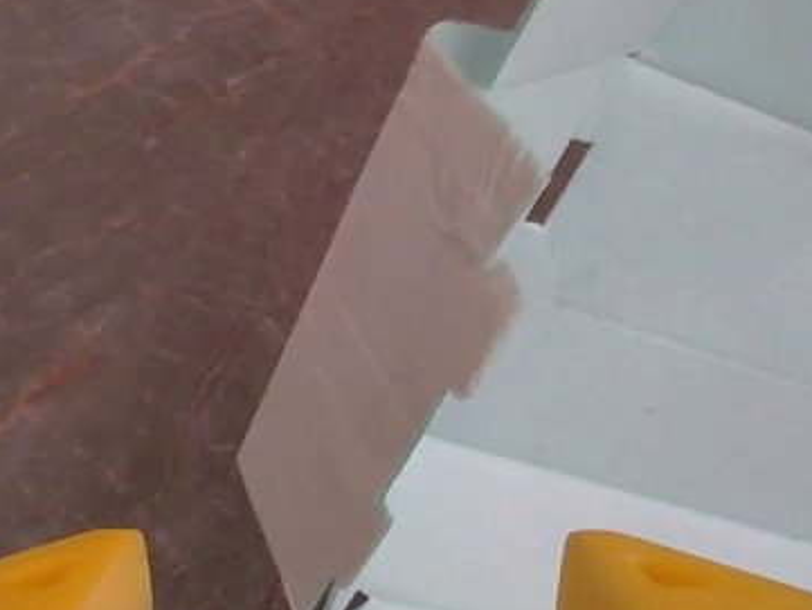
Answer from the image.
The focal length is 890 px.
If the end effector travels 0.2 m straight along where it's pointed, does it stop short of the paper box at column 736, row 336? No
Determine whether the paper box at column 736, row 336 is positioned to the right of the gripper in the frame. Yes
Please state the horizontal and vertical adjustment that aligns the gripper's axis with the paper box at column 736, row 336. 0.083 m right, 0.030 m down
